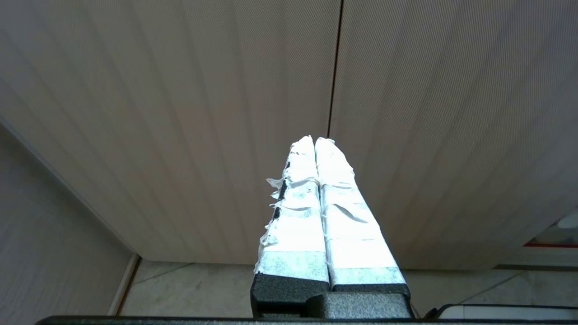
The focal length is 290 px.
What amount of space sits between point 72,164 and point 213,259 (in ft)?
1.25

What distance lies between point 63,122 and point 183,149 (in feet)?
0.51

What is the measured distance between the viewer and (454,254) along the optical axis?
636 millimetres

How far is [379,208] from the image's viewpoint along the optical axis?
0.50m

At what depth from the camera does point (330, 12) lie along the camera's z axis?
0.26 metres

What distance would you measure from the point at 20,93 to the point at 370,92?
41.1 cm

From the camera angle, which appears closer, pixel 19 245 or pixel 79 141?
pixel 79 141

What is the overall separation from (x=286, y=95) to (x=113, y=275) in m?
0.64

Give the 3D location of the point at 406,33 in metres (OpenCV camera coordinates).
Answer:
(0.107, -0.122, 0.268)

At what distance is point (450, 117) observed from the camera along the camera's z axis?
344 millimetres

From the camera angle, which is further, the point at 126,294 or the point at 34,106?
the point at 126,294

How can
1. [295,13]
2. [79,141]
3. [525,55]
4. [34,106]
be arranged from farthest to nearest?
[79,141], [34,106], [525,55], [295,13]

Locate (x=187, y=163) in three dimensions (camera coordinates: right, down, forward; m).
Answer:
(-0.151, -0.005, 0.427)

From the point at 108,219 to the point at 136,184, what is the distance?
16.9 cm

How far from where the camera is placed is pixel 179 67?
1.005 ft

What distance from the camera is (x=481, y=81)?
0.31 metres

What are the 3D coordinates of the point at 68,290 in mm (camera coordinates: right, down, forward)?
(-427, 238, 556)

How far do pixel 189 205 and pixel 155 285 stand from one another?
36.2cm

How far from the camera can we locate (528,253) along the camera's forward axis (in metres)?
0.69

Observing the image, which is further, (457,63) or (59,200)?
(59,200)

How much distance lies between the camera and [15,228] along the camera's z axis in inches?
17.75

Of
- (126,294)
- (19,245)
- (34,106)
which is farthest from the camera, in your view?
(126,294)

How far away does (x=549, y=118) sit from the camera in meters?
0.34
